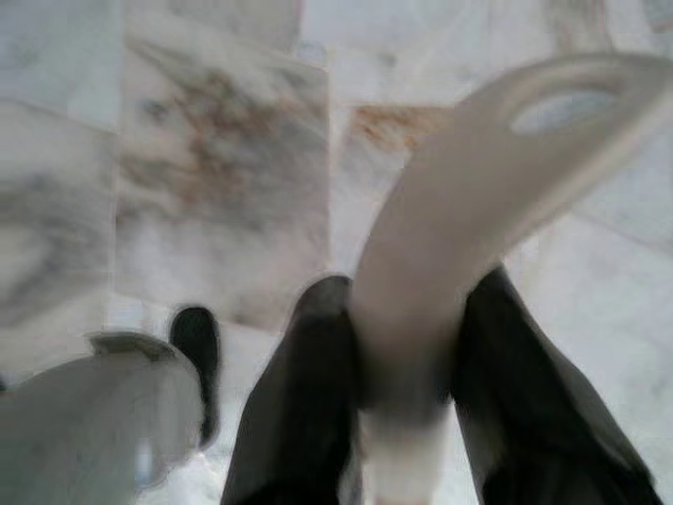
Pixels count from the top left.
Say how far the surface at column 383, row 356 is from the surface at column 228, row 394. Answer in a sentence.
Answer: Going straight from the surface at column 383, row 356 to the surface at column 228, row 394 covers 628 mm.
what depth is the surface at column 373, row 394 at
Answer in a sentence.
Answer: From the lens, the surface at column 373, row 394 is about 77 mm away.
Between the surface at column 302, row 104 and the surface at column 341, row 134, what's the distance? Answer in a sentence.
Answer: The segment joining the surface at column 302, row 104 and the surface at column 341, row 134 has a length of 78 mm.
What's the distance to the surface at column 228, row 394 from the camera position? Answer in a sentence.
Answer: The surface at column 228, row 394 lies at roughly 643 mm from the camera.
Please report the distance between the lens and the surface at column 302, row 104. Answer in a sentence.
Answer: By my estimate, the surface at column 302, row 104 is 681 mm from the camera.
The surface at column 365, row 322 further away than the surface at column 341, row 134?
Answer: no
